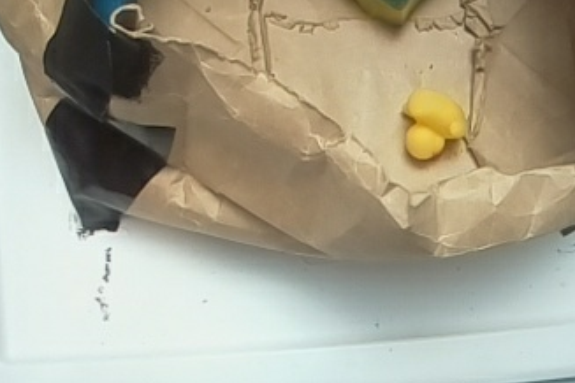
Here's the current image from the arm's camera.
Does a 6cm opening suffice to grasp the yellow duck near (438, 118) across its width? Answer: Yes.
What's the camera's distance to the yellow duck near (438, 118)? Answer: About 10.5in from the camera.
